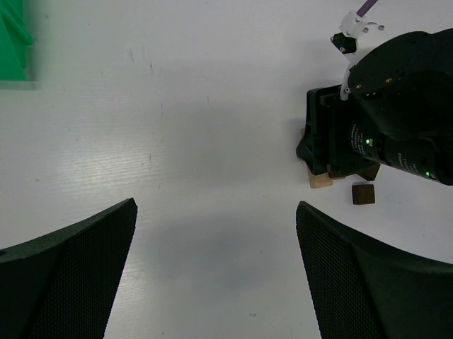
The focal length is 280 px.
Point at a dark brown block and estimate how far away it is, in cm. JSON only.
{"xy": [362, 192], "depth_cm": 41.6}
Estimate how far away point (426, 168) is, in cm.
21.4
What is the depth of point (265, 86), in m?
0.406
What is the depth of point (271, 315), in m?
0.379
